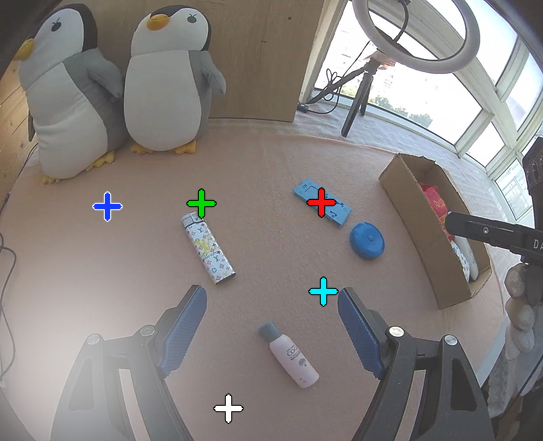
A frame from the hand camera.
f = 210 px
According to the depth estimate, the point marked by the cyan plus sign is 20.6cm from the camera.
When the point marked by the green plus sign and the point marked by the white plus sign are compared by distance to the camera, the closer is the point marked by the white plus sign.
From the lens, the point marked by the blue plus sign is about 19.9cm away.
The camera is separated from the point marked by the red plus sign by 26.0cm.
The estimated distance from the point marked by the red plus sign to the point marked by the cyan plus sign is 11.3cm.
